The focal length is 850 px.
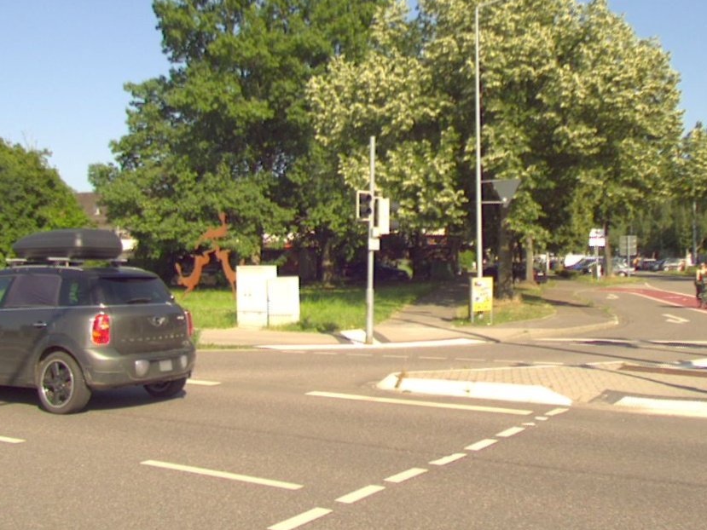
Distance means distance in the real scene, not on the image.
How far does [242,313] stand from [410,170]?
17175mm

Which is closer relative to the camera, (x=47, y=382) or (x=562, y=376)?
(x=47, y=382)

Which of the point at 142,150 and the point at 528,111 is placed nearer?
the point at 528,111

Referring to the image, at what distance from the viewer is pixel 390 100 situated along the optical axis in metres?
26.9

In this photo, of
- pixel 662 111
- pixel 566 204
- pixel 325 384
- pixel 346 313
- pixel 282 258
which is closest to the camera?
pixel 325 384

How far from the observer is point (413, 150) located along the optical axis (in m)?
27.6

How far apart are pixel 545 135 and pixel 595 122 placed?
11.0ft

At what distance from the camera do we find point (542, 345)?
18361 mm

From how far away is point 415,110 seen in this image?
26.6 metres

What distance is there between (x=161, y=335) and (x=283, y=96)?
37.0 meters

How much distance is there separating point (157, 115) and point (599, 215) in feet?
104

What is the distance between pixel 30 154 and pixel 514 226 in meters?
42.7

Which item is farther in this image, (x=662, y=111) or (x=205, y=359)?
(x=662, y=111)

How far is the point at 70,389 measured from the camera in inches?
345

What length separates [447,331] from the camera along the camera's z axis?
2138 cm

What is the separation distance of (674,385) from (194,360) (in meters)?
6.29

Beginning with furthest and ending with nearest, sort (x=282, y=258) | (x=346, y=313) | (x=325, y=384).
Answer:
1. (x=282, y=258)
2. (x=346, y=313)
3. (x=325, y=384)

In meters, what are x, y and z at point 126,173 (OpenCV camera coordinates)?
(-13.57, -5.32, 50.01)

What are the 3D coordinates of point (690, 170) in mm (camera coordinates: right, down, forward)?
(11029, -3022, 28725)

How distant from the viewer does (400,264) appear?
203 ft

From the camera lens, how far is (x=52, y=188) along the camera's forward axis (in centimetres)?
5690

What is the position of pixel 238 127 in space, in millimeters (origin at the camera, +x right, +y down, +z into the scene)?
(-6190, -7161, 45120)

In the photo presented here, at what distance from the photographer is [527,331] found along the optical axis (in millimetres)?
20884
